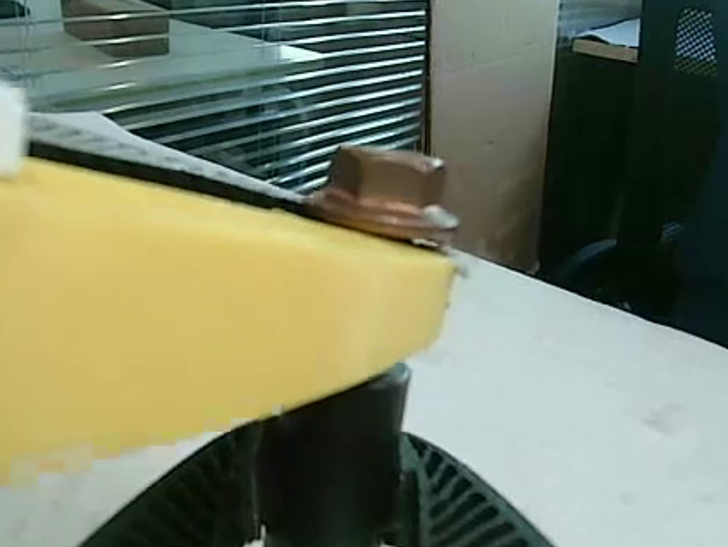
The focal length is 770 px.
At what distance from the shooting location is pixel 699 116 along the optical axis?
593mm

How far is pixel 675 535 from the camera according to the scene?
1.014ft

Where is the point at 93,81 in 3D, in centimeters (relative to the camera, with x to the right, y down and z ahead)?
(-31.4, -22.2, 91.6)

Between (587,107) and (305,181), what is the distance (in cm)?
88.2

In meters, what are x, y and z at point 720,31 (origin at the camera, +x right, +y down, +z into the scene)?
(0.235, -0.159, 0.529)

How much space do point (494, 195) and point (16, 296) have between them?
1.565 m

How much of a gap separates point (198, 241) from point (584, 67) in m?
1.837

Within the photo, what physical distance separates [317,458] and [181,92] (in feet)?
3.119

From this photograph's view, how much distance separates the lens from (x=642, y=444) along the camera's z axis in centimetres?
36.4

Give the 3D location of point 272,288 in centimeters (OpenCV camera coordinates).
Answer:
(-0.9, 0.2, 8.0)

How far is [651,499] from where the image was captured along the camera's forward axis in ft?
1.074

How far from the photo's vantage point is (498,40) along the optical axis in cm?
141.6

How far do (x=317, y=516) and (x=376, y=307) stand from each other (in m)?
0.039

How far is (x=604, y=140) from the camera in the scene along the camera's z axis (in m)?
1.824

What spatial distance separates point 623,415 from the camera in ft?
1.271

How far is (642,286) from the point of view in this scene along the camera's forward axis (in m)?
0.690

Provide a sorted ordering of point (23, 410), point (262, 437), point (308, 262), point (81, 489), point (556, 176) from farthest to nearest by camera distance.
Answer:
point (556, 176) → point (81, 489) → point (262, 437) → point (308, 262) → point (23, 410)

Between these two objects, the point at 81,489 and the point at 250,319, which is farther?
the point at 81,489

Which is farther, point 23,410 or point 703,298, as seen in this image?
point 703,298

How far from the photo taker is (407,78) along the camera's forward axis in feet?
4.300

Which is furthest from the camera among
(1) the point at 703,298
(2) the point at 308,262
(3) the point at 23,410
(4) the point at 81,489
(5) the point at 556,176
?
(5) the point at 556,176

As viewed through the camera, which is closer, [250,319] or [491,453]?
[250,319]

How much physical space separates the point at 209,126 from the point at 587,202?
1.132 m
